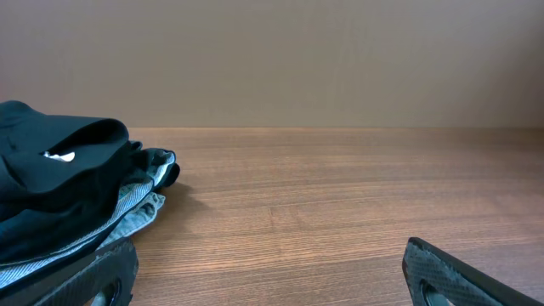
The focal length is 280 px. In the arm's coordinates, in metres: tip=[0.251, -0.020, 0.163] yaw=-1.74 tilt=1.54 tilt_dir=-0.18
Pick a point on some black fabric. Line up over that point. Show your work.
Black fabric: pixel (57, 194)
Spot straight below the gripper: below the image
Offset right in the image: about -0.162 m
Offset up in the image: about 0.106 m
Image right, in the arm's axes = (cos(yaw), sin(yaw)) = (cos(-1.74), sin(-1.74)) = (-0.168, -0.986)
Image up, in the arm's axes = (-sin(yaw), cos(yaw)) = (0.986, -0.168)
Move = offset right * image right + offset up * image up = -0.162 * (-0.168, -0.986) + 0.106 * (0.986, -0.168) = (0.132, 0.142) m
Goal = tip + move = (0.251, -0.020) + (0.132, 0.142) = (0.383, 0.122) m
Distance to move = sqrt(0.132^2 + 0.142^2) = 0.194 m
Already lined up (within 0.02 m)? 0.194 >= 0.02, so no
